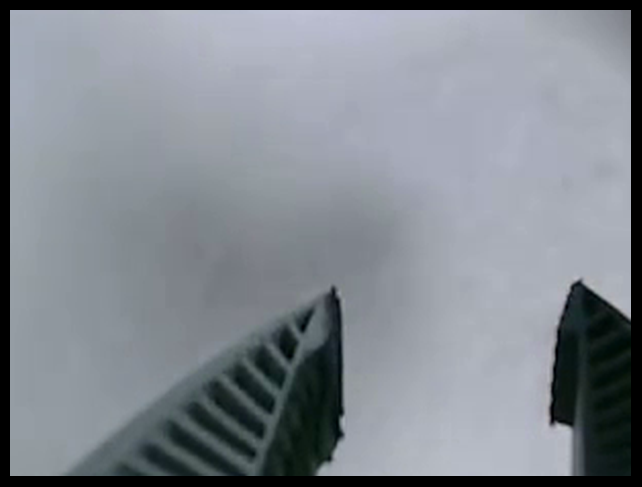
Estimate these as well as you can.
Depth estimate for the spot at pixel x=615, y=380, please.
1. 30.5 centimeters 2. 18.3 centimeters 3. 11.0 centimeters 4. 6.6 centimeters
3. 11.0 centimeters
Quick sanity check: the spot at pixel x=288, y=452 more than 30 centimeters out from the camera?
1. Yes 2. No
2. No
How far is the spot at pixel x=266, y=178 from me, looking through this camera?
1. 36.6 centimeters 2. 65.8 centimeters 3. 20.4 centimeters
3. 20.4 centimeters
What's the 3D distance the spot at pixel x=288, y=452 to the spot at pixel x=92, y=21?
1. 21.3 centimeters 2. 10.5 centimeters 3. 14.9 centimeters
3. 14.9 centimeters
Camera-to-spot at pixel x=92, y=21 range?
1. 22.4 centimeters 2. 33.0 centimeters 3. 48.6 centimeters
1. 22.4 centimeters
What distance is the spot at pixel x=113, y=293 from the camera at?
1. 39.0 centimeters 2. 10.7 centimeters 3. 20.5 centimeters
3. 20.5 centimeters
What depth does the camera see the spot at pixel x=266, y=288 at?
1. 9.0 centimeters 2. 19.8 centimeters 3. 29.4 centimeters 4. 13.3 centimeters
2. 19.8 centimeters
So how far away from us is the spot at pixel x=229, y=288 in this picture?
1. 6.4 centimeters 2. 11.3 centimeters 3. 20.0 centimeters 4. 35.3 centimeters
3. 20.0 centimeters
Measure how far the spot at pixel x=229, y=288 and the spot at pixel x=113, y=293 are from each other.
2.6 centimeters
